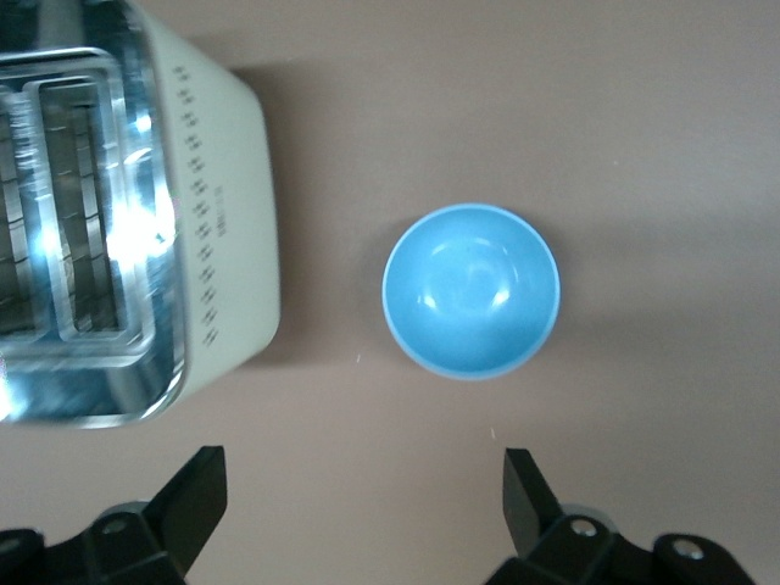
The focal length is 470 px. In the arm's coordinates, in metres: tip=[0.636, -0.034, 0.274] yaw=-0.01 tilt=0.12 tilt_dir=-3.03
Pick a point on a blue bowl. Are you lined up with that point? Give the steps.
Blue bowl: at (472, 283)
Where the gripper would land: (413, 348)
Offset right in the picture ~ 0.047 m
Offset up in the picture ~ 0.049 m
Picture right, in the arm's axes = (cos(yaw), sin(yaw)) = (cos(-0.01), sin(-0.01)) = (1.000, -0.010)
Picture up, in the arm's axes = (-sin(yaw), cos(yaw)) = (0.010, 1.000)
Move = offset right * picture right + offset up * picture up = 0.047 * (1.000, -0.010) + 0.049 * (0.010, 1.000) = (0.047, 0.049) m
New position = tip + move = (0.636, -0.034) + (0.047, 0.049) = (0.683, 0.015) m
Length of the move = sqrt(0.047**2 + 0.049**2) = 0.068 m
Lined up (within 0.02 m)? 0.068 >= 0.02, so no
